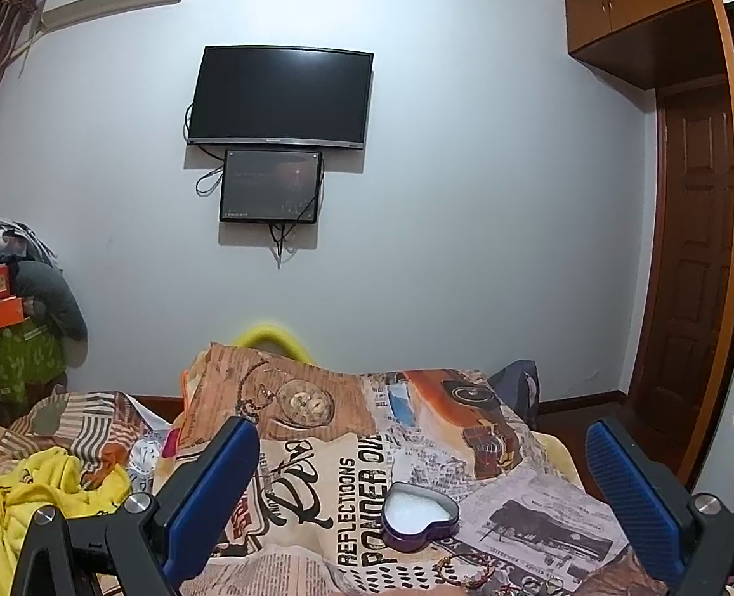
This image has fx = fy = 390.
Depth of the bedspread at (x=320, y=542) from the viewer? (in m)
0.40 metres.

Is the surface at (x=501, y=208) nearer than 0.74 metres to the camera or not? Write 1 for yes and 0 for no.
0

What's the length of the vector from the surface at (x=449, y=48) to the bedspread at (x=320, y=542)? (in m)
1.90 metres.

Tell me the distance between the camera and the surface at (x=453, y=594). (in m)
0.31 metres.

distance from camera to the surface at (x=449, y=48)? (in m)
1.54 metres.

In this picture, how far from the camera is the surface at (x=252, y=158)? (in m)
1.42 metres.

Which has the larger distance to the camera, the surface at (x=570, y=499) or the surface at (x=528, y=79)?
The surface at (x=528, y=79).

